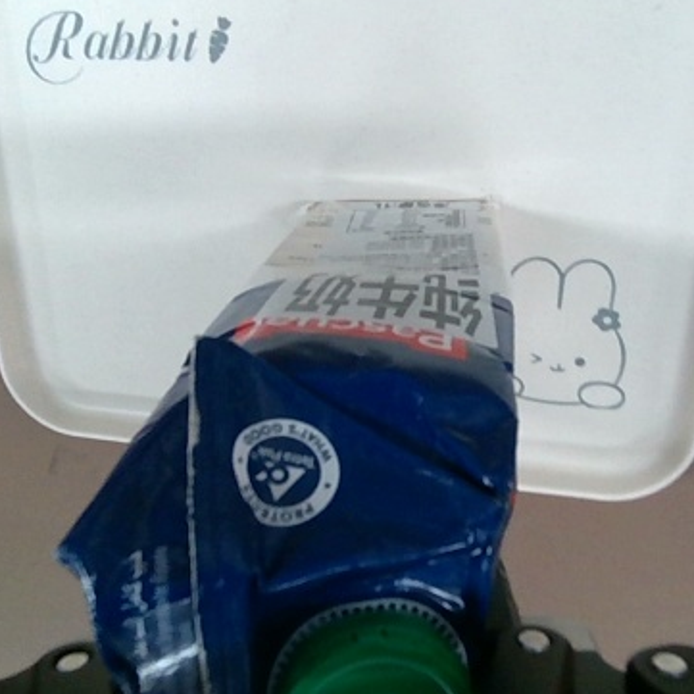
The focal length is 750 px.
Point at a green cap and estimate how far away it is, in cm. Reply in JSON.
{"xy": [373, 691], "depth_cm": 10.0}
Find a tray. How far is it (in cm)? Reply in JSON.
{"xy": [172, 72], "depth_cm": 28.5}
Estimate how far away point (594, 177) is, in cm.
26.9
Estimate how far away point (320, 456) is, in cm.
10.9
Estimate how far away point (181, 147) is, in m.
0.295
